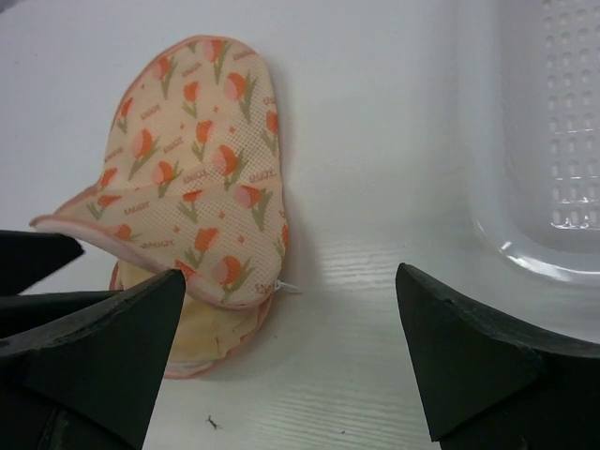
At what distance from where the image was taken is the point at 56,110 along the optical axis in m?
0.517

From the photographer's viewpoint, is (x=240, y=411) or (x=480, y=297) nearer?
(x=480, y=297)

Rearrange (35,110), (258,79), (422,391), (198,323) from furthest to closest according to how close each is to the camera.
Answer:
(35,110)
(258,79)
(198,323)
(422,391)

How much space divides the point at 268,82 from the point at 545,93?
217 mm

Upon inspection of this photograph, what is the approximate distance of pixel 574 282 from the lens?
0.226m

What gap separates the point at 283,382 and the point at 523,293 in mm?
184

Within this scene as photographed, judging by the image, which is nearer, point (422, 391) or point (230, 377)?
point (422, 391)

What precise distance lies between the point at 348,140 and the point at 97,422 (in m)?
0.272

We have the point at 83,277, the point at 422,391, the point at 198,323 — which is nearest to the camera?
the point at 422,391

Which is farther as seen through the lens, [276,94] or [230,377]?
[276,94]

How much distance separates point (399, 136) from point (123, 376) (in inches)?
10.22

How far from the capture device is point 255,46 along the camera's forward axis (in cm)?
38.3

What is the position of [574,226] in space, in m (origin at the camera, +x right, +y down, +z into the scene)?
(0.171, -0.001, 0.230)

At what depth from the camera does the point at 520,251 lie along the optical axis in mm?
242

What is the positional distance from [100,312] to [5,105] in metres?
0.680

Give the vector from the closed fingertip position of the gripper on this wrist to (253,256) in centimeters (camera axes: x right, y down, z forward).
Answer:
(-3.1, 0.2, 12.6)

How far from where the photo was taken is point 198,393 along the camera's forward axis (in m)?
0.319

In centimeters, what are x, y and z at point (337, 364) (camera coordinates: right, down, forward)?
(2.7, 10.2, 27.5)

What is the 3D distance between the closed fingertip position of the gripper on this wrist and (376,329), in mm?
145

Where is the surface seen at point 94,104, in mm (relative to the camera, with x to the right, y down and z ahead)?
(-272, -162, 481)

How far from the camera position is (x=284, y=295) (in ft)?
1.002

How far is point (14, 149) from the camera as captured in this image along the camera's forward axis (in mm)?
539

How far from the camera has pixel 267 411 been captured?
0.950 feet

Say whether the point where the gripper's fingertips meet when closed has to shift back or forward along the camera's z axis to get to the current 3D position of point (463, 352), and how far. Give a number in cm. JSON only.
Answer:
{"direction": "back", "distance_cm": 6.0}

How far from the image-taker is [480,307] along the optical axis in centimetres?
9.9

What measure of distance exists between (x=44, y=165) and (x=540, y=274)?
0.576 m

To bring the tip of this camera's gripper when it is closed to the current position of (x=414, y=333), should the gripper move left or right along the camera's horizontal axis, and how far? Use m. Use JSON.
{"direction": "right", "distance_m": 0.044}
